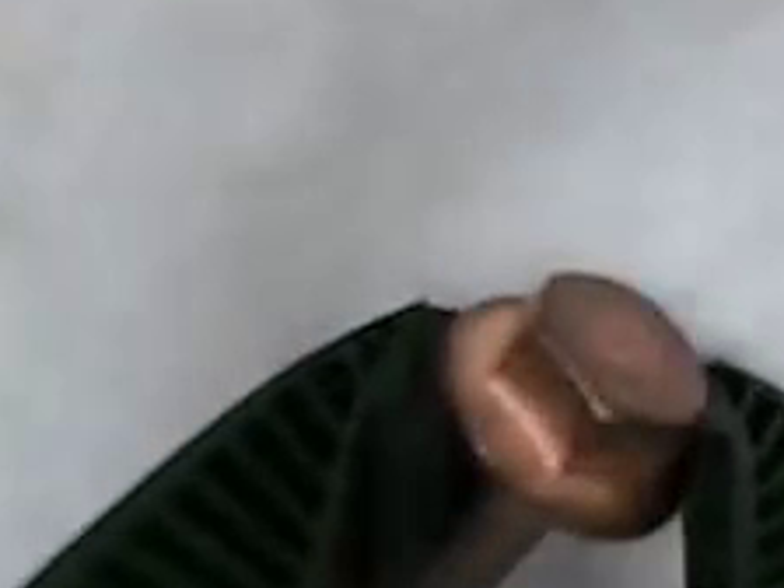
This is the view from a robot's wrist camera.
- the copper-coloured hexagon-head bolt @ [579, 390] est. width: 17 mm.
